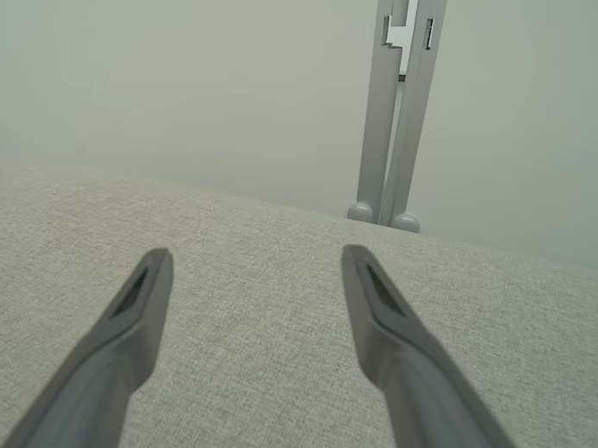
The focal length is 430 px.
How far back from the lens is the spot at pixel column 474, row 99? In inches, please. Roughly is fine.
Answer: 22 in.
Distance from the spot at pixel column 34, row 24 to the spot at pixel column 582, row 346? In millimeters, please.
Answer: 958 mm.
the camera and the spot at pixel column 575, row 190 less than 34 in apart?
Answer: Yes.
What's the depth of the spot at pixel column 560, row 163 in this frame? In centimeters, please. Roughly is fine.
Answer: 56 cm.
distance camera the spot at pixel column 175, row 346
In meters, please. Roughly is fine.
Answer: 0.22 m.
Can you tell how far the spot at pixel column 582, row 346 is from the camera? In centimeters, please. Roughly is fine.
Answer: 24 cm.
